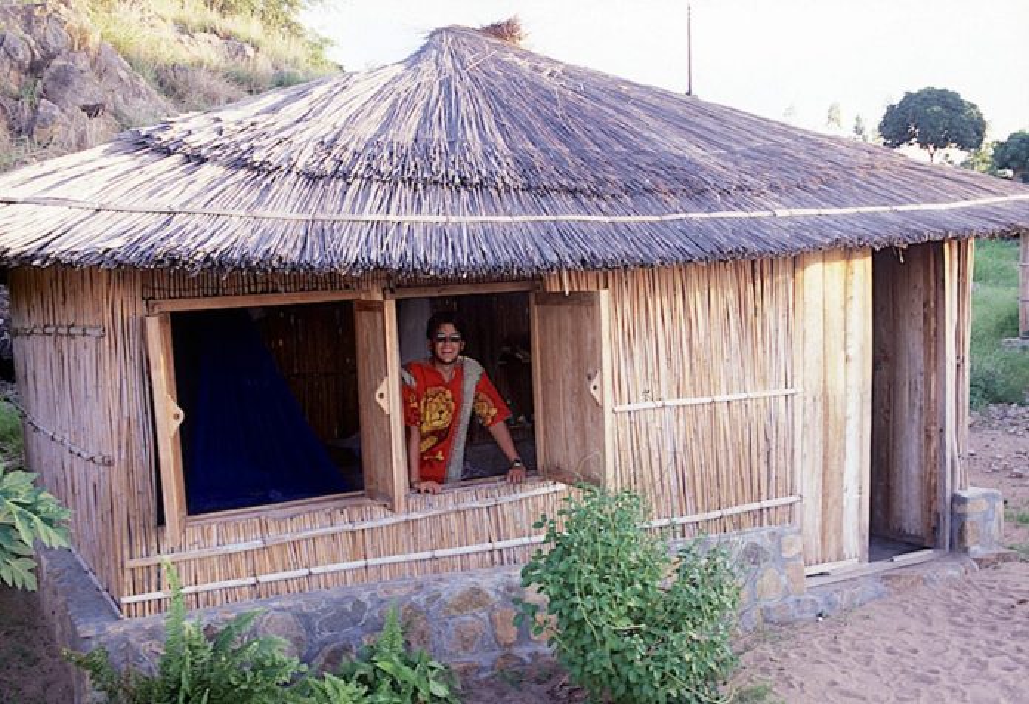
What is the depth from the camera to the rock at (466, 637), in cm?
456.2
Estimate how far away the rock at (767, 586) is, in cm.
516.8
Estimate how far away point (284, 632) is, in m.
4.26
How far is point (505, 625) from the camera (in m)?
4.62
